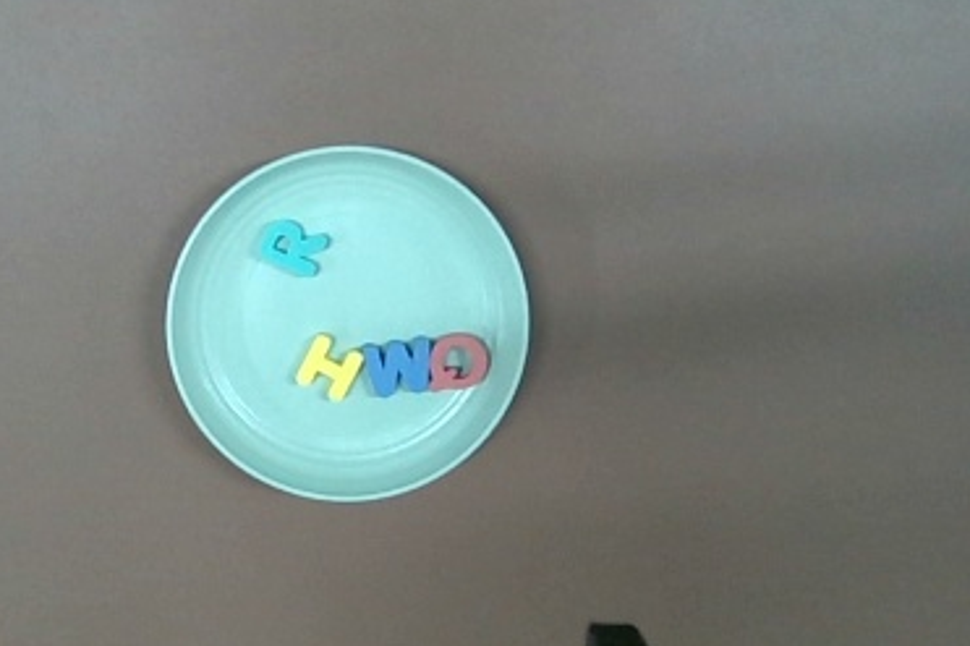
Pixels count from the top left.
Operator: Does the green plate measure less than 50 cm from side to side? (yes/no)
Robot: yes
